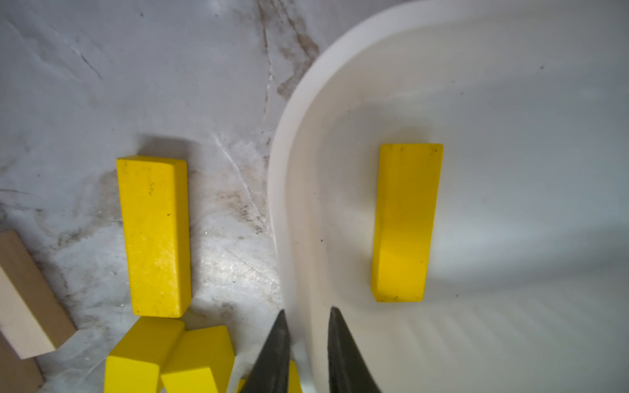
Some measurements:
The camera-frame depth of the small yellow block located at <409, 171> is 12 cm.
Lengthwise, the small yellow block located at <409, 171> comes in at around 9 cm.
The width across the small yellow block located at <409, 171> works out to 3 cm.
